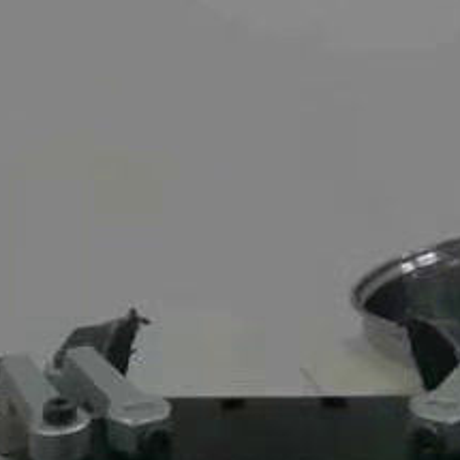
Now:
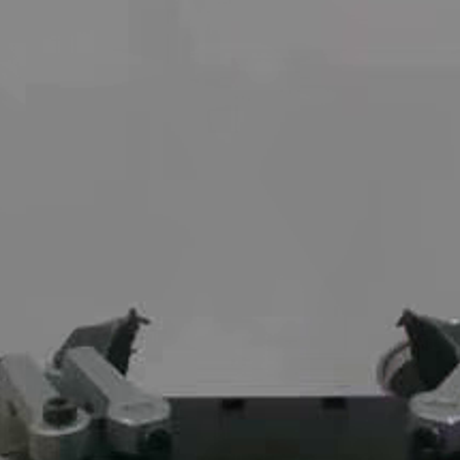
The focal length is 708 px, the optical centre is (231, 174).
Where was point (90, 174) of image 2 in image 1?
[56, 120]
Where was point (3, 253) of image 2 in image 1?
out of view
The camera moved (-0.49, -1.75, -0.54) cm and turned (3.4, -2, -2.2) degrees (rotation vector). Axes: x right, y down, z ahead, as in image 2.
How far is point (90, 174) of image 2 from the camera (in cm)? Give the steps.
Match in image 1: (56, 120)
Lens distortion: small
Corrected for the turn = (56, 120) rotated by (-3.4, 2, 2.2) degrees = (84, 156)
Disparity in y = 156 - 174 = -18 px
Pixels from centre = 156 - 174 = -18 px
Depth = (focal length × move down - pixels from centre × move ahead) / disparity = (708 × (-1.75) - (-18) × (-0.54)) / (-18) = (-1239 - 9.72) / (-18) = -1248.72 / (-18) = 69.4 cm
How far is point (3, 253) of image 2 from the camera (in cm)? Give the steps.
Match in image 1: out of view, so can't triangulate
Estimated depth ≈ 67.8 cm
